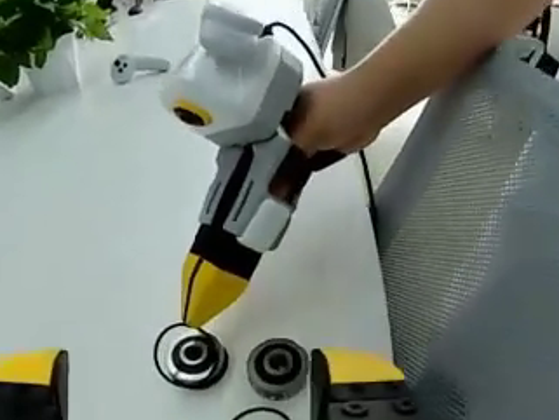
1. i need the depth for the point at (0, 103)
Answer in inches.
27.8in.
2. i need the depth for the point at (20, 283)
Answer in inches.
11.7in.
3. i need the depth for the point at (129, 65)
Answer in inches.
26.8in.
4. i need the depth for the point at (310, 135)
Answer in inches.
9.0in.
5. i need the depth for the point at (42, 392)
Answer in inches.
2.8in.
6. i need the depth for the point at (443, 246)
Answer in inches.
11.1in.
